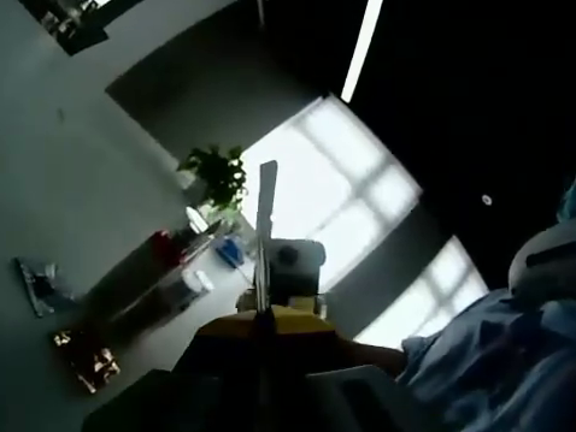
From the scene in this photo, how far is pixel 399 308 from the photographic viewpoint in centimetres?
250.1

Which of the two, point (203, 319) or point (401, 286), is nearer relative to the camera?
point (203, 319)

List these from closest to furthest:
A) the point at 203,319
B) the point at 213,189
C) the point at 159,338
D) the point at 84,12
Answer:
the point at 159,338
the point at 203,319
the point at 213,189
the point at 84,12

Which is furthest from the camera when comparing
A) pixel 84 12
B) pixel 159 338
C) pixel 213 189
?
pixel 84 12

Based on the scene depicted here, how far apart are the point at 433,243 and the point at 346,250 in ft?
3.58

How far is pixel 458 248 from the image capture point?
2.63m

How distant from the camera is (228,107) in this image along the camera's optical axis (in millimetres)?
2687

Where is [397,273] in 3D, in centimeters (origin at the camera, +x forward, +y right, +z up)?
(257.2, 119.6, -64.5)

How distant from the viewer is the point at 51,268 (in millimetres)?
177

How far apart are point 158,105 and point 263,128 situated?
4.400 ft

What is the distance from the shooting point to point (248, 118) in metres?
2.70

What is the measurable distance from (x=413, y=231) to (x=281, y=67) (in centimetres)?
253.6

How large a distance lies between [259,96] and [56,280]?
2956 mm

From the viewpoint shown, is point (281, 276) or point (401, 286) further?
point (401, 286)

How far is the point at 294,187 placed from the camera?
2.71 m

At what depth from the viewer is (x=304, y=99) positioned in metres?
2.80

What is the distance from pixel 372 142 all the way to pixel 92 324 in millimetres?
3065

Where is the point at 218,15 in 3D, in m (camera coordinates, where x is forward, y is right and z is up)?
(2.645, -0.900, 2.787)

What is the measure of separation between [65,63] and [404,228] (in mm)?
3069

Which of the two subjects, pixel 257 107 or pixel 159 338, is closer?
pixel 159 338

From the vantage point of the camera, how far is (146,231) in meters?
0.50

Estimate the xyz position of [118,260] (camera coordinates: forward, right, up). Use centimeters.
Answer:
(32.5, -25.5, -7.5)

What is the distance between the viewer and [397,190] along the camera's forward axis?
9.002 feet
